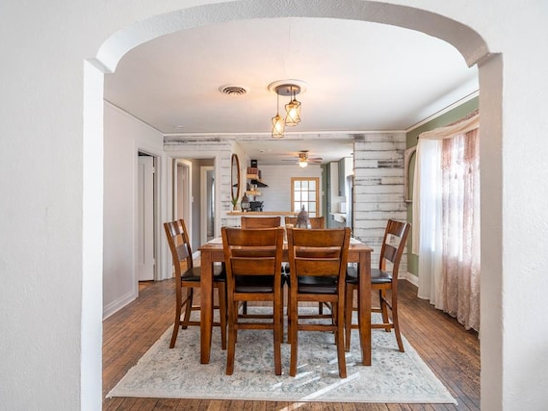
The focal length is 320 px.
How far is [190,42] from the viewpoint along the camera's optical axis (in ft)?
6.99

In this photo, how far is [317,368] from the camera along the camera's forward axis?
2216mm

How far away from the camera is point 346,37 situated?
2.04m

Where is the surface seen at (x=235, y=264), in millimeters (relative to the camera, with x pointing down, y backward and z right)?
(386, -2077, -252)

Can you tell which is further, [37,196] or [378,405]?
[378,405]

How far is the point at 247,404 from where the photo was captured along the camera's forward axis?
1.84m

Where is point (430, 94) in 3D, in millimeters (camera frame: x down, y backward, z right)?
(-1118, -3149, 1577)

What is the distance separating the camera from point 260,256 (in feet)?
6.96

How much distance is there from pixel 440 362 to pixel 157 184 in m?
4.10

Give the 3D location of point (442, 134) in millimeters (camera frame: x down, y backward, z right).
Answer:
(-757, -3310, 1792)

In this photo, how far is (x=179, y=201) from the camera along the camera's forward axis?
19.9ft

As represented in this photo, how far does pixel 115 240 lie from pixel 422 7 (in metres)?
3.58

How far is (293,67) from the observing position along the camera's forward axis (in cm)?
251

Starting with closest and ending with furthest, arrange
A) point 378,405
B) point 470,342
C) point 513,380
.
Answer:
point 513,380, point 378,405, point 470,342

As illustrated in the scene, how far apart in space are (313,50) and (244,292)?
1757 millimetres

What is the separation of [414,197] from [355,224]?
3.74 feet

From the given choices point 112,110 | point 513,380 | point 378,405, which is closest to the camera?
point 513,380

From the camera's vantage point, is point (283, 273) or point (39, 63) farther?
point (283, 273)

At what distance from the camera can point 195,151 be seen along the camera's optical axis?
16.3ft

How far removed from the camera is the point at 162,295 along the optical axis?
4117mm

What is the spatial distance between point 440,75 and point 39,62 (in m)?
2.79

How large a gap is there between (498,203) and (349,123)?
11.5 ft

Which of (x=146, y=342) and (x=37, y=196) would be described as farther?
(x=146, y=342)
